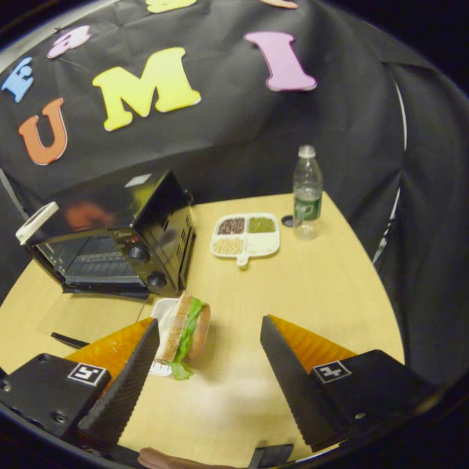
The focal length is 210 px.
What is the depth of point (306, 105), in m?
0.474
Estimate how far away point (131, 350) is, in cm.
9.6
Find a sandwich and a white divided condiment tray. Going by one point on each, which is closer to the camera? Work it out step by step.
Sandwich: pixel (185, 323), depth ~ 22.2 cm
White divided condiment tray: pixel (255, 245), depth ~ 45.2 cm
Compare the depths: 22.2 < 45.2
Closer to the camera: sandwich
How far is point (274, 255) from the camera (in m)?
0.434
